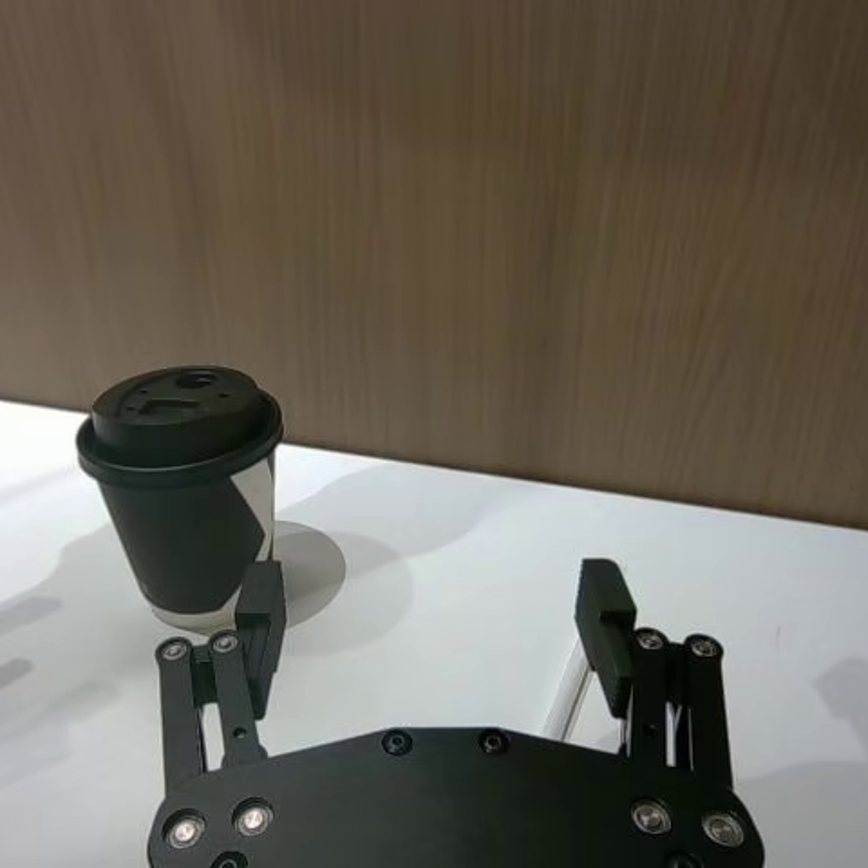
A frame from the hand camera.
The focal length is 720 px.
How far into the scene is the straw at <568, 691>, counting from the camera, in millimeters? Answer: Roughly 298 millimeters.
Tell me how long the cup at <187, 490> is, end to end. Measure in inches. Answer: Roughly 4.7 inches.
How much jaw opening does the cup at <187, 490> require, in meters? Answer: It's about 0.073 meters across.
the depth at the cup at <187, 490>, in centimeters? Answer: It's about 28.6 centimeters away.
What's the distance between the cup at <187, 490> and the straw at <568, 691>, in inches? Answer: I'd say 7.0 inches.
